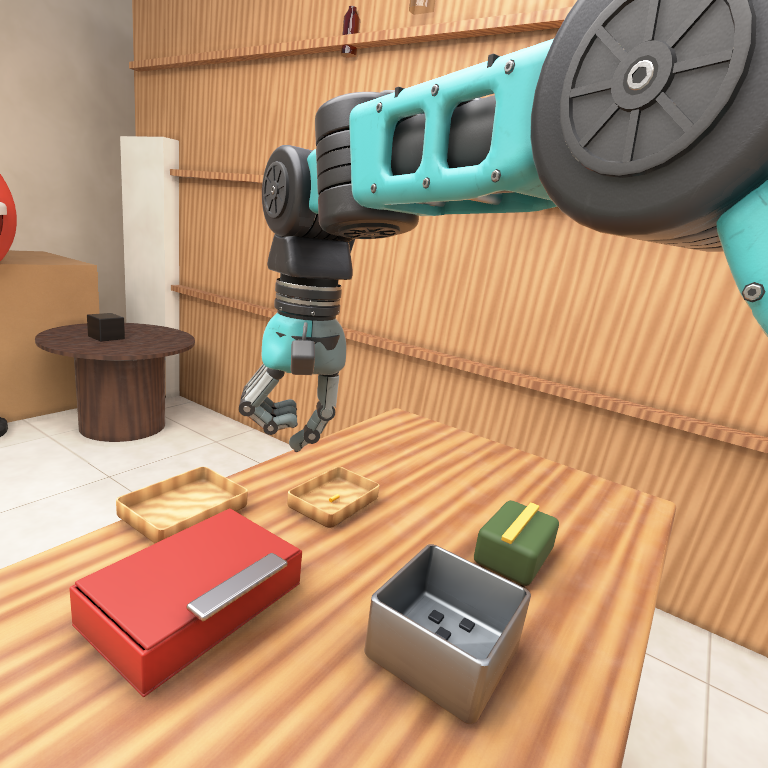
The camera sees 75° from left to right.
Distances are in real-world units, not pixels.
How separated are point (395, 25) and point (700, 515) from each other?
2241mm

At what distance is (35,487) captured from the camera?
7.072 ft

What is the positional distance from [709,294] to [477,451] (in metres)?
1.06

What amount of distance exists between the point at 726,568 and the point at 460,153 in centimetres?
202.2

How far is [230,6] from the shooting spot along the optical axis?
252.5 centimetres

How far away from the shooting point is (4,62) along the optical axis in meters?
3.07

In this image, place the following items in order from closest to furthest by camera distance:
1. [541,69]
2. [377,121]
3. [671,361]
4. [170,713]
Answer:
[541,69]
[377,121]
[170,713]
[671,361]

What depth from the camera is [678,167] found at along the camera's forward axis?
159mm

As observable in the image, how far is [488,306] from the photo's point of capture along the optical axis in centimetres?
204.6

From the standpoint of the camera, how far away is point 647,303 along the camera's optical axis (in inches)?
67.76

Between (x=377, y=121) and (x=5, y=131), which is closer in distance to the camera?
(x=377, y=121)

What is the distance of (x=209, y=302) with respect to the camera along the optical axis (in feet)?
9.98

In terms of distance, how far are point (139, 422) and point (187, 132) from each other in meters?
1.69

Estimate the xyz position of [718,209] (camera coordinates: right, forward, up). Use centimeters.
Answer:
(10.7, 15.8, 5.6)

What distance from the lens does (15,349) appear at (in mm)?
2647

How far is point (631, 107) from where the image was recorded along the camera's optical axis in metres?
0.17

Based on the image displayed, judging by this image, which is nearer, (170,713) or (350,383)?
(170,713)

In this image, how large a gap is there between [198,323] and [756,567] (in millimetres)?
3013

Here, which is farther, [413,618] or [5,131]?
[5,131]

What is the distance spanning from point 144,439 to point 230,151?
1.64m

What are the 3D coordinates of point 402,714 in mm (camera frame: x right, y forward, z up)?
(19, 500, -333)

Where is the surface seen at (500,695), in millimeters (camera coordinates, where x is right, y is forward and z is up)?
(126, 534, -336)

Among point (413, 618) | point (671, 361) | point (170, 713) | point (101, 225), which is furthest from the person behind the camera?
point (101, 225)
